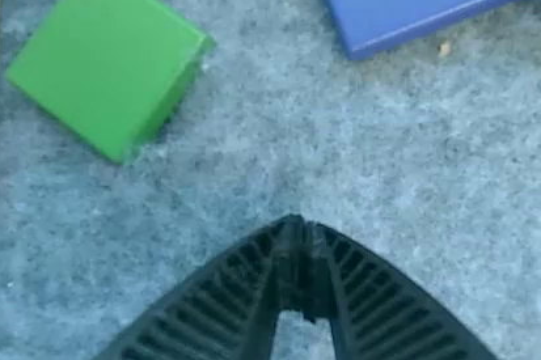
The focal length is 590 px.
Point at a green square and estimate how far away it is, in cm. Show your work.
Pixel: (109, 58)
Edges: (46, 16), (174, 109)
Size in the image = sqrt((174 - 46)^2 + (109 - 16)^2) = 158 px
True size: about 3.6 cm
Depth = focal length * true size / size in the image = 590 * 3.6 / 158 = 13.4 cm
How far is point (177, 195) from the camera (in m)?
0.137
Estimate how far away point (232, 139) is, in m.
0.138
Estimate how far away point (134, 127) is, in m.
0.131
